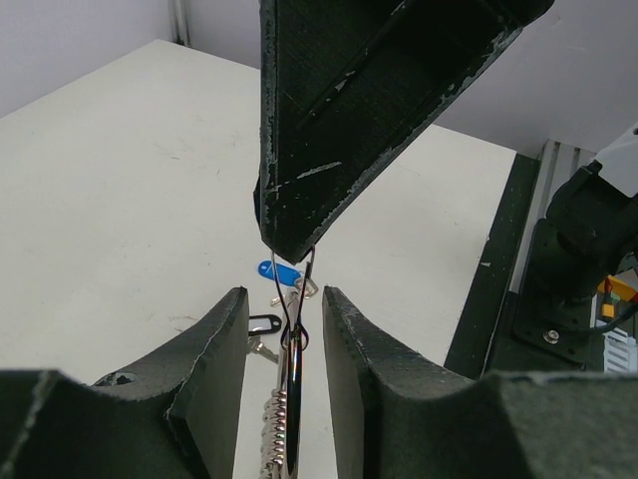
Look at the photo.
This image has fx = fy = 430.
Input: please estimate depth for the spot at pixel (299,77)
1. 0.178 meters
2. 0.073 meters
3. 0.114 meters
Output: 3
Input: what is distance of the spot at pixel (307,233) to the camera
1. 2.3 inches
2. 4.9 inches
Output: 2
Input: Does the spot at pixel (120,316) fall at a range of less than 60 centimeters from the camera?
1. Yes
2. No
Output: 1
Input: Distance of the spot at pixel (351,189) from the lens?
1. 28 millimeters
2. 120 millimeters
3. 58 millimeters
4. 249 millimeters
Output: 2
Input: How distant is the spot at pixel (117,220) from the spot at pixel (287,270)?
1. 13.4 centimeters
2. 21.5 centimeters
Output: 2
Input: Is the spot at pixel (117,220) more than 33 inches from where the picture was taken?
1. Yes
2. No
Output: 2
